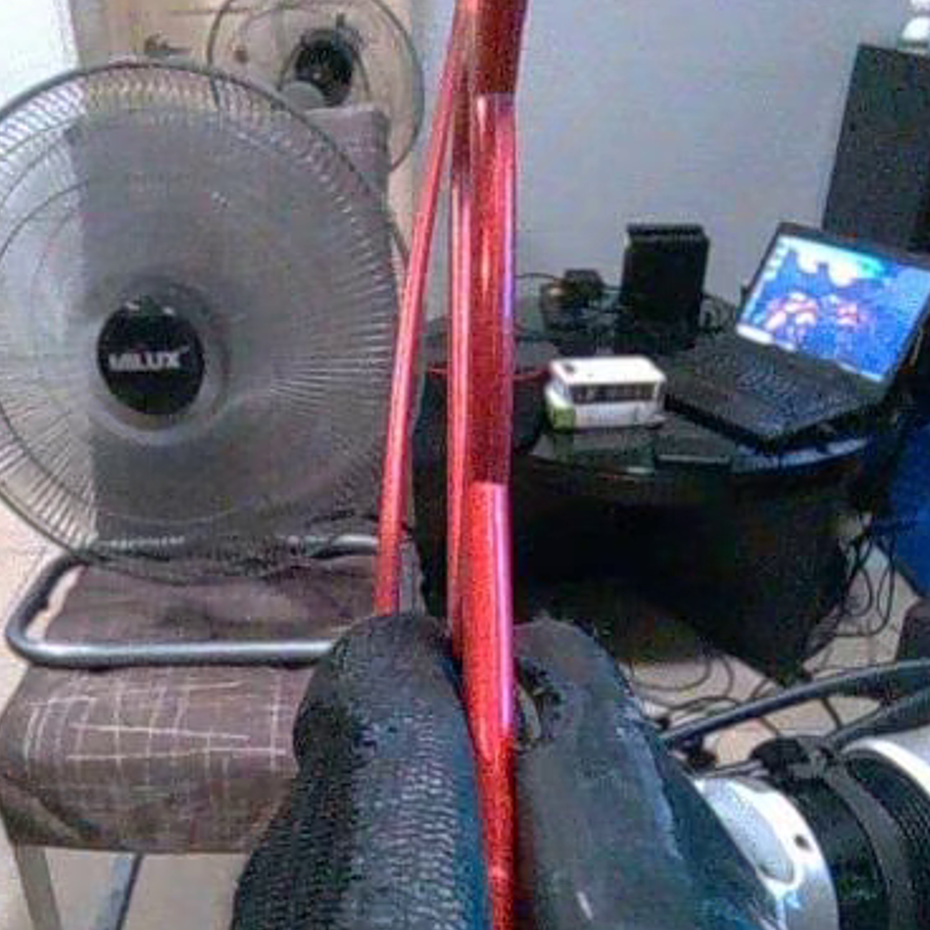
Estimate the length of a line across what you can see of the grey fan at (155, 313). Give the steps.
True size ≈ 45.3 cm
Edges: (132, 562), (179, 66)
Size in pixels = sqrt((179 - 132)^2 + (562 - 66)^2) = 498 px
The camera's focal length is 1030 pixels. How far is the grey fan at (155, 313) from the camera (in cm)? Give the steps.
Depth = focal length * true size / size in pixels = 1030 * 45.3 / 498 = 93.7 cm
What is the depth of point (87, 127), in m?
0.825
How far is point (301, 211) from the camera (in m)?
0.848
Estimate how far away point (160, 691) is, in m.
1.014
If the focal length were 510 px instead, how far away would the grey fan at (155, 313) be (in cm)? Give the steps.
Depth = focal length * true size / size in pixels = 510 * 45.3 / 498 = 46.4 cm
